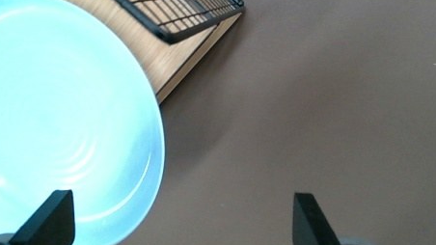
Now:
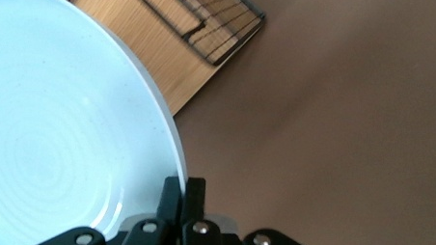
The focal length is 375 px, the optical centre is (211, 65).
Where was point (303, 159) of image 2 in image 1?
[294, 189]
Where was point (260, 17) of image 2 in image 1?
[237, 5]
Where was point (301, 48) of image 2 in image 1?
[289, 46]
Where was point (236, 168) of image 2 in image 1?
[209, 203]
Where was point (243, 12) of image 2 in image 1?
out of view
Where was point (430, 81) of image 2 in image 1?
out of view
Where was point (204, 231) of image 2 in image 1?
on the gripper
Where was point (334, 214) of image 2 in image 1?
out of view
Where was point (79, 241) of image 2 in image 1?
on the gripper
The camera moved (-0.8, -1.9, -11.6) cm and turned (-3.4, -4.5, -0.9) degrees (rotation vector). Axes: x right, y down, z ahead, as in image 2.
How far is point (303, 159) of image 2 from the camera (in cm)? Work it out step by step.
Same point in image 1: (294, 189)
Lens distortion: small
With the camera's turn undone = (294, 189) rotated by (3.4, 4.5, 0.9) degrees = (322, 169)
Parallax in x = 322 - 303 = 19 px
Pixels from centre = 322 - 211 = 111 px
Depth = (focal length · move right - pixels from centre · move ahead) / parallax = (375 · (-0.8) - 111 · (-11.6)) / 19 = (-300 - (-1287.6)) / 19 = 987.6 / 19 = 52.0 cm
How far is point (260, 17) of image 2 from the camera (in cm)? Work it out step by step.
Same point in image 1: (237, 5)
Lens distortion: small
With the camera's turn undone = (237, 5) rotated by (3.4, 4.5, 0.9) degrees = (268, -18)
Parallax in y = -18 - 17 = -35 px
Pixels from centre = -18 - 65 = -83 px
Depth = (focal length · move down - pixels from centre · move ahead) / parallax = (375 · (-1.9) - (-83) · (-11.6)) / (-35) = (-712.5 - 962.8) / (-35) = -1675.3 / (-35) = 47.9 cm
